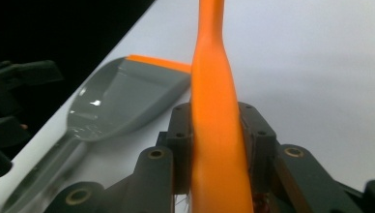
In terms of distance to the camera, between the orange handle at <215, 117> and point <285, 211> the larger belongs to the orange handle at <215, 117>.
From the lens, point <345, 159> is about 128 mm away.
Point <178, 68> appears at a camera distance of 269 mm.
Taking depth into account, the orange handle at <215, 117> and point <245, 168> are 23 mm apart.
